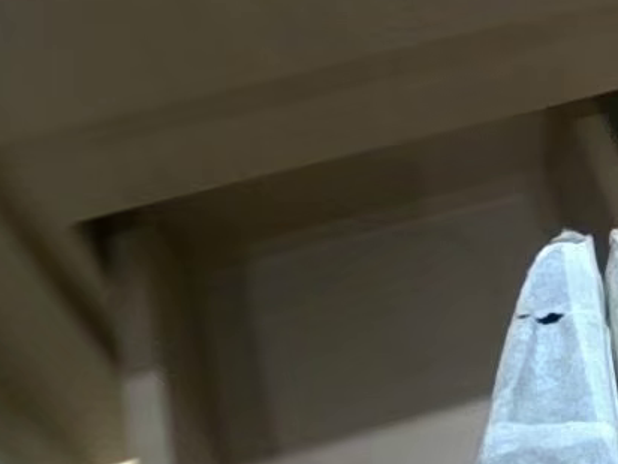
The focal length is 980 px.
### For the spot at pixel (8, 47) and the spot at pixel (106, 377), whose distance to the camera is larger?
The spot at pixel (106, 377)

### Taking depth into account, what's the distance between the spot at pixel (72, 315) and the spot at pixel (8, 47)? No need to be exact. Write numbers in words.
Eighteen centimetres

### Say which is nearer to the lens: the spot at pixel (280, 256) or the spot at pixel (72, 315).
The spot at pixel (72, 315)

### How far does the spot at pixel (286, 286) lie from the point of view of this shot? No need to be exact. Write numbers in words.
Sixty-nine centimetres

